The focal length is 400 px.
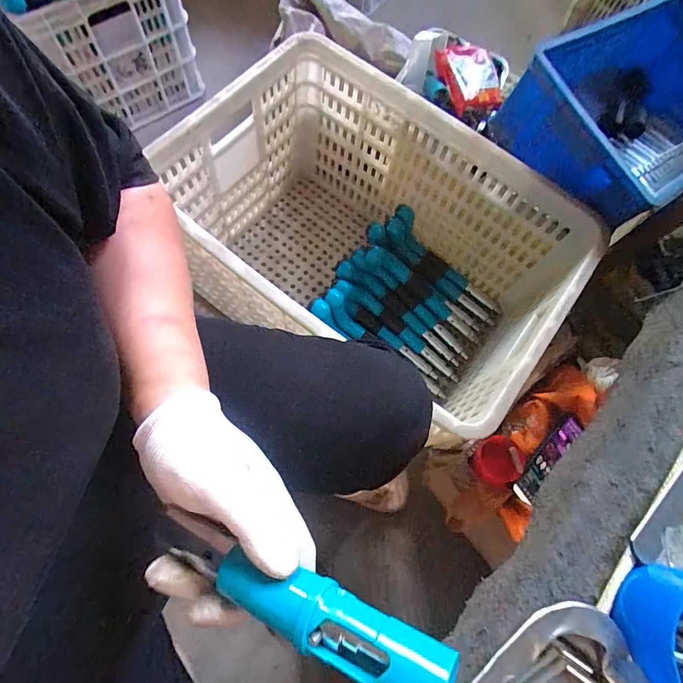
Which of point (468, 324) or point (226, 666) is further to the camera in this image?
point (468, 324)

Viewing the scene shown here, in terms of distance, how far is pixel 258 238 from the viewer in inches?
36.98

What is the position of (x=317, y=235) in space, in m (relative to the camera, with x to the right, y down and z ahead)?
(-0.057, -0.250, 0.953)

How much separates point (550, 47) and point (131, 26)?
2.820 ft

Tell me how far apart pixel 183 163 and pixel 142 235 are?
448 millimetres

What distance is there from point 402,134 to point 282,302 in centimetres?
42.0

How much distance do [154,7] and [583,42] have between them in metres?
0.861

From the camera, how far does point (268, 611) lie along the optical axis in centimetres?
19.4

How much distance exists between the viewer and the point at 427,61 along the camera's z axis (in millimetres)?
663

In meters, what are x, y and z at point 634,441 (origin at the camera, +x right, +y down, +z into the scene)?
(0.193, 0.066, 0.265)

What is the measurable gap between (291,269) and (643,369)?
738mm

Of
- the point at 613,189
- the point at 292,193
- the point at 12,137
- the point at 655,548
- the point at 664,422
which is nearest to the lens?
the point at 12,137

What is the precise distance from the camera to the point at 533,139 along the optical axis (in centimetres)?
67.0

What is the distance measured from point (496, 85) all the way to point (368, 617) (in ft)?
2.715

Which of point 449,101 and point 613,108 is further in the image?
point 613,108

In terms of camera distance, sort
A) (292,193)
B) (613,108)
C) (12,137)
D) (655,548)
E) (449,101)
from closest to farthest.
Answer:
1. (12,137)
2. (655,548)
3. (449,101)
4. (613,108)
5. (292,193)

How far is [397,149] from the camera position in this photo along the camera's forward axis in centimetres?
76.7

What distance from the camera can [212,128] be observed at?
666 millimetres

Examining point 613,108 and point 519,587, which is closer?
point 519,587

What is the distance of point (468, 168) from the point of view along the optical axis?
2.288ft

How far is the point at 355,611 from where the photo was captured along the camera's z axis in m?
0.187

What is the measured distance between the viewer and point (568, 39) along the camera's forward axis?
2.034ft

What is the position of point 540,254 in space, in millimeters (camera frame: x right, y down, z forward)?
(364, -159, 738)
